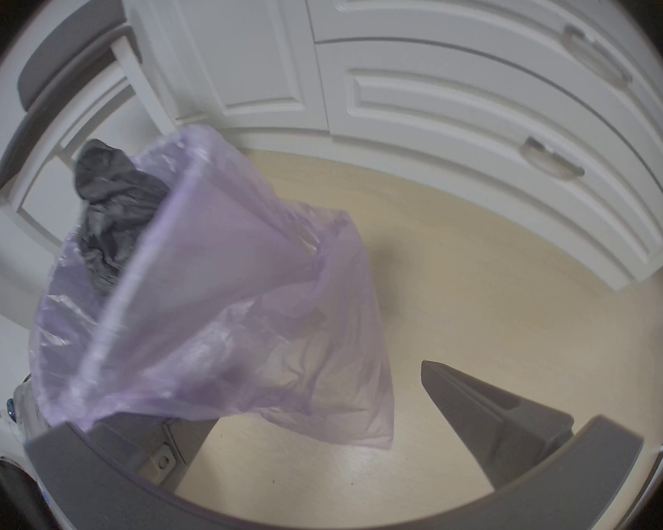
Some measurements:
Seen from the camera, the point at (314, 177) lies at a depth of 41.4 centimeters.
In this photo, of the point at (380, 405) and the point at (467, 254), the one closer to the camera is the point at (380, 405).
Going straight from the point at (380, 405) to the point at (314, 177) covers 43.7 centimeters.
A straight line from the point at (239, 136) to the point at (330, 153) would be 34.0 centimeters long.
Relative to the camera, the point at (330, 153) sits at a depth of 42.7 centimeters.
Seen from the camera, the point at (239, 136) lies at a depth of 51.6 centimeters.
